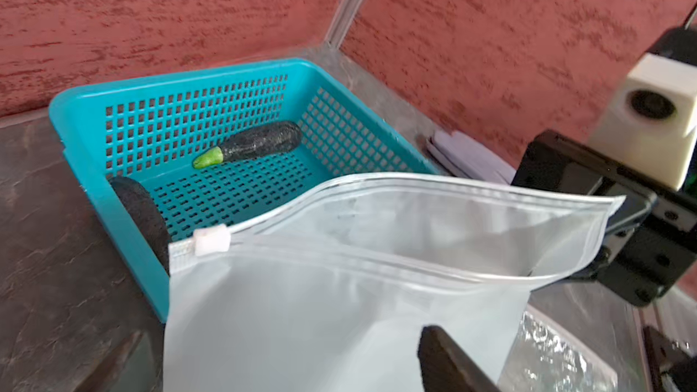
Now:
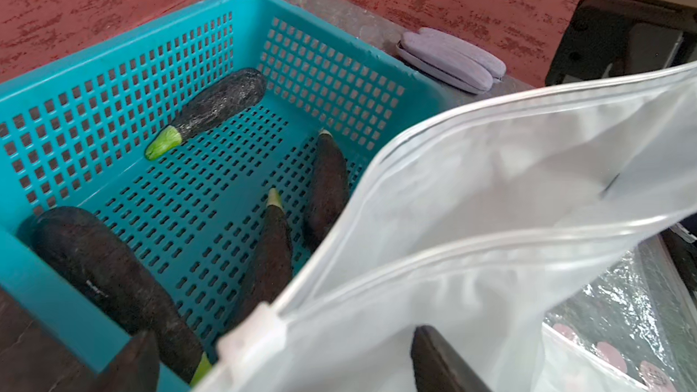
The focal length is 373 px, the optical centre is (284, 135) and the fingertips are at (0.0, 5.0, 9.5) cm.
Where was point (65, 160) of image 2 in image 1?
[138, 147]
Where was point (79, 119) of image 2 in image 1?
[157, 120]
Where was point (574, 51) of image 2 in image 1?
[529, 175]
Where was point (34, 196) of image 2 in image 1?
[110, 165]
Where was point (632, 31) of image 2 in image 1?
[566, 168]
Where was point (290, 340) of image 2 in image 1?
[231, 251]
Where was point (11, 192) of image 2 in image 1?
[99, 156]
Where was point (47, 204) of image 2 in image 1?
[116, 173]
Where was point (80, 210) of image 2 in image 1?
[138, 184]
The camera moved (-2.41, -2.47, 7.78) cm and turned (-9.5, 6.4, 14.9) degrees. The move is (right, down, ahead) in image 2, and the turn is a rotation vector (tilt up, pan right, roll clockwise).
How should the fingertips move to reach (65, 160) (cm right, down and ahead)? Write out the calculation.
In image 1: (138, 147)
Lens distortion: small
With the camera's turn undone = (138, 147) rotated by (9.5, -6.4, -14.9) degrees = (88, 129)
Shift in y = 129 − 160 = -31 px
Pixels from centre = 129 − 135 = -6 px
Depth = (focal length × move down − pixels from centre × move ahead) / shift = (373 × (-2.47) − (-6) × 7.78) / (-31) = (-921.31 − (-46.68)) / (-31) = -874.63 / (-31) = 28.2 cm
Right of the camera = (x − centre x) × depth / focal length = (65 − 284) × 28.2 / 373 = -16.6 cm
Down from the camera = (y − centre y) × depth / focal length = (160 − 135) × 28.2 / 373 = 1.9 cm
Offset = (right, down, depth) − fingertips = (-16.6, 1.9, 28.2) − (0.0, 5.0, 9.5) = (-16.6, -3.1, 18.7) cm
Is that point where the fingertips would close? no
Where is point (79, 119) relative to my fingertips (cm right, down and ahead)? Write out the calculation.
In image 1: (157, 120)
Lens distortion: small
With the camera's turn undone = (157, 120) rotated by (9.5, -6.4, -14.9) degrees = (99, 97)
Shift in y = 97 − 119 = -22 px
Pixels from centre = 97 − 135 = -38 px
Depth = (focal length × move down − pixels from centre × move ahead) / shift = (373 × (-2.47) − (-38) × 7.78) / (-22) = (-921.31 − (-295.64)) / (-22) = -625.67 / (-22) = 28.4 cm
Right of the camera = (x − centre x) × depth / focal length = (79 − 284) × 28.4 / 373 = -15.6 cm
Down from the camera = (y − centre y) × depth / focal length = (119 − 135) × 28.4 / 373 = -1.2 cm
Offset = (right, down, depth) − fingertips = (-15.6, -1.2, 28.4) − (0.0, 5.0, 9.5) = (-15.6, -6.2, 18.9) cm
Is that point where the fingertips would close? no
